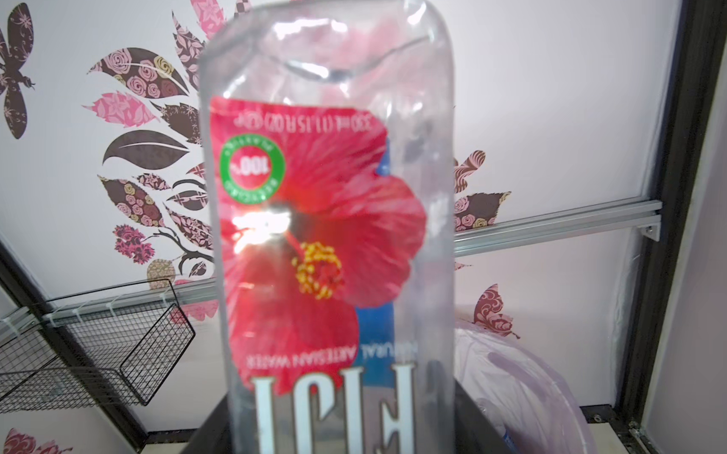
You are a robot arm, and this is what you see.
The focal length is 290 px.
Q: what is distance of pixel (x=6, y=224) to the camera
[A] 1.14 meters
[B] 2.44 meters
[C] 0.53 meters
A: [C]
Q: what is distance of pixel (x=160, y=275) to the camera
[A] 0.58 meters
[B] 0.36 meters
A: [A]
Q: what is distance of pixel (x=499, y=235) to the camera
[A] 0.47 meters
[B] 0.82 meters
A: [A]
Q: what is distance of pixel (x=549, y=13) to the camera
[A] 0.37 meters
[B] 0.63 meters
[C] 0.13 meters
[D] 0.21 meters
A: [A]
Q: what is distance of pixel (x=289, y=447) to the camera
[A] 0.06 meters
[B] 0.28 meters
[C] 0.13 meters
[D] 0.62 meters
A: [A]
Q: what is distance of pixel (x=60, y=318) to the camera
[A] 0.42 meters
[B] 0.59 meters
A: [B]
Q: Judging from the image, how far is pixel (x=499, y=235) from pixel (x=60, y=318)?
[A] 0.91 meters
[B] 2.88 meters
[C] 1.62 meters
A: [A]
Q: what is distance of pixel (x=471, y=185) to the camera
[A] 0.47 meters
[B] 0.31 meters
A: [A]
